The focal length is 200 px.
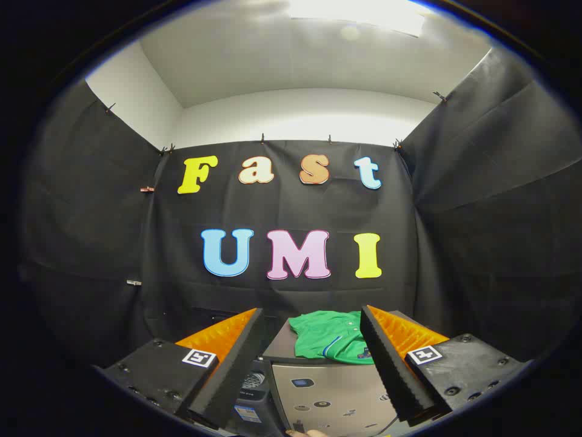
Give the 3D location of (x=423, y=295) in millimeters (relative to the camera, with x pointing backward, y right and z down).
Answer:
(-879, 756, 508)

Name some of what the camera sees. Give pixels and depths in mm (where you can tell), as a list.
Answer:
- washing machine (332, 388)
- green garment (328, 337): 404 mm

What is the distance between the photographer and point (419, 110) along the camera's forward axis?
173.4 cm

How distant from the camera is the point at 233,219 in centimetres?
120.4

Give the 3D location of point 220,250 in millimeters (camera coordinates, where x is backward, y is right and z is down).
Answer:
(-1129, -424, 217)

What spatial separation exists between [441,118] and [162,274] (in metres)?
2.074

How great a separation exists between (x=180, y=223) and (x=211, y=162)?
0.563 m

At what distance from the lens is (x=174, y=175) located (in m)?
1.360

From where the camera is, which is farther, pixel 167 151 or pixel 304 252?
pixel 167 151

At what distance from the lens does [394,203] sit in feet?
3.866

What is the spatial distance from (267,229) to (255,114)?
4.851ft

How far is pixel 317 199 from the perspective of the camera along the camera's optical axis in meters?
1.241

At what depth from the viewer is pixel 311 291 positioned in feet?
3.369

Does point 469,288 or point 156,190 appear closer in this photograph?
point 469,288

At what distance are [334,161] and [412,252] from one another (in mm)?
893

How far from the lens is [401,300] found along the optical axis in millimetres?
942

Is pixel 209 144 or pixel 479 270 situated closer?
pixel 479 270

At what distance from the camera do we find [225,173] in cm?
134.1
